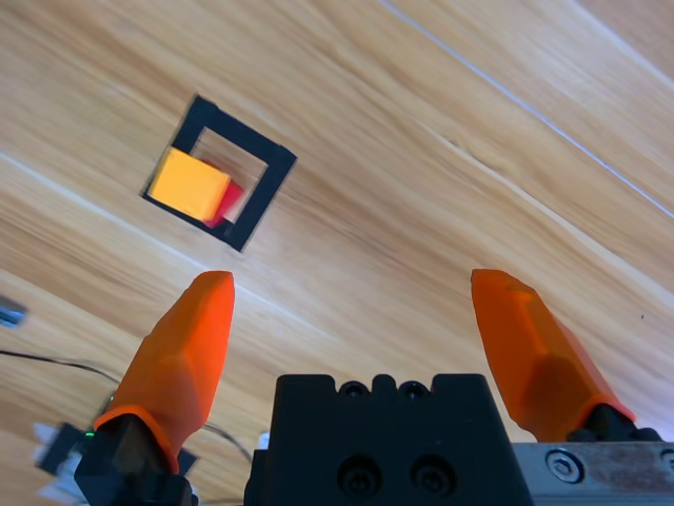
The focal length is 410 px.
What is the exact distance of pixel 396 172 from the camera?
0.386 m

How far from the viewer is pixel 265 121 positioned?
1.202ft

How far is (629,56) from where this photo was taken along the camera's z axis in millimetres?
391

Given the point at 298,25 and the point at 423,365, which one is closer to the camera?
the point at 298,25

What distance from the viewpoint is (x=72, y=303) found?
0.375 m

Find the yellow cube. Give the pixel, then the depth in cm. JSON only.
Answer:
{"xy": [187, 185], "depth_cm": 29.2}

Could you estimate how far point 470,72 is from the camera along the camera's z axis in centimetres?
37.8

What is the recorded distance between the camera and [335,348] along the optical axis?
41.0cm

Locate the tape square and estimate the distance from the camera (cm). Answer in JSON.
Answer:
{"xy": [270, 185], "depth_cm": 37.6}

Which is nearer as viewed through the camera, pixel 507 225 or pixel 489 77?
pixel 489 77

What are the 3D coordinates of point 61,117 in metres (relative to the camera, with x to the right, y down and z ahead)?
(-0.235, -0.123, 0.348)

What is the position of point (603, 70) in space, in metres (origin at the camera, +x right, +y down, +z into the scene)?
(0.256, -0.183, 0.390)

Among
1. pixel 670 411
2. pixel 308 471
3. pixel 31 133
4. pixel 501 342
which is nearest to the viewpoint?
pixel 308 471

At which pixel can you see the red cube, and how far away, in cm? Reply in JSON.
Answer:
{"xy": [228, 203], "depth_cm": 34.9}

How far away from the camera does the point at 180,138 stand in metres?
0.361

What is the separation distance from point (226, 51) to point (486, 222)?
28.5 cm

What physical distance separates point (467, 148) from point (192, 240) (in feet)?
0.888

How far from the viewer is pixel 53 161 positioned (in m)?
0.353

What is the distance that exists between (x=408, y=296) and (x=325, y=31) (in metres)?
0.254

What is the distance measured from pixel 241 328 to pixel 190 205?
146 millimetres
